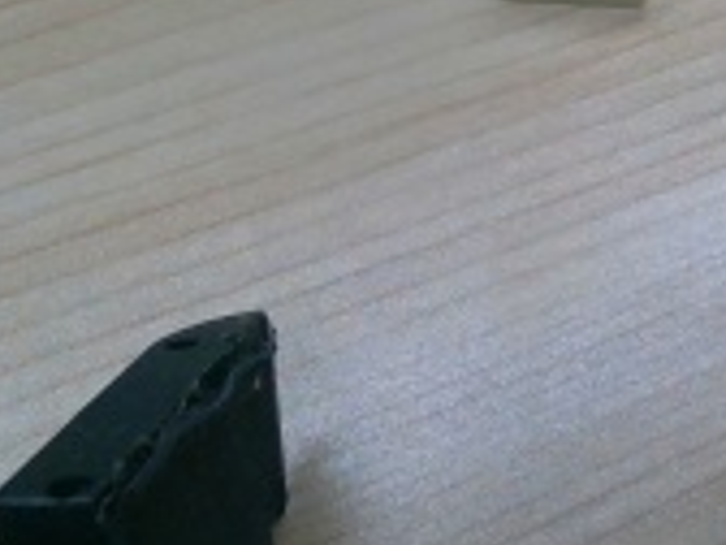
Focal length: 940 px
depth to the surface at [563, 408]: 10.7 centimeters
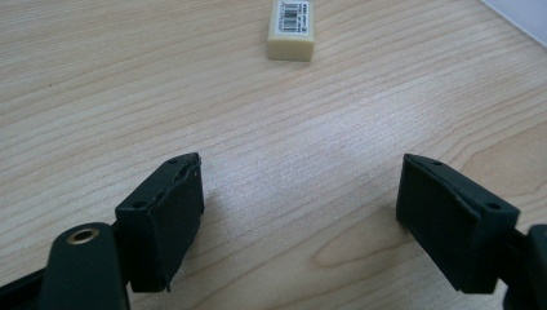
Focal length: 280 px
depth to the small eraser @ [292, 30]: 13.3 centimeters
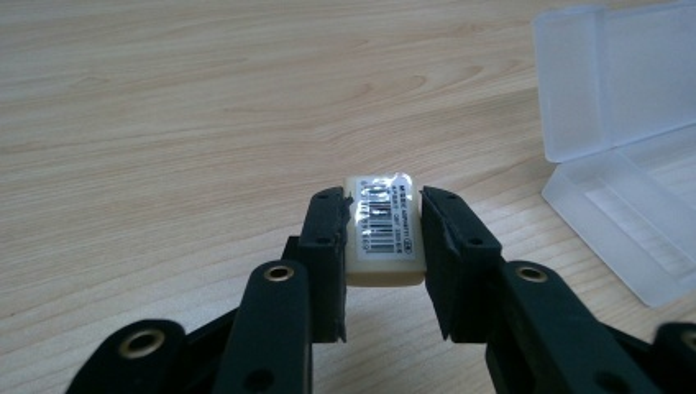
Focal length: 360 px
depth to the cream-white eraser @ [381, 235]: 9.6 centimeters
